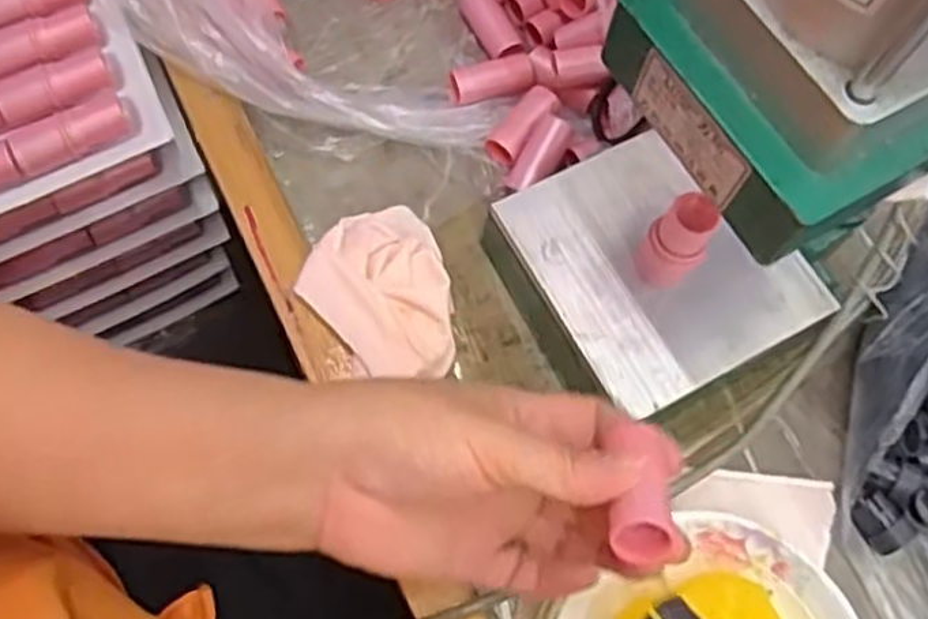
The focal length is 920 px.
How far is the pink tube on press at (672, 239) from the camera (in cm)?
41.2
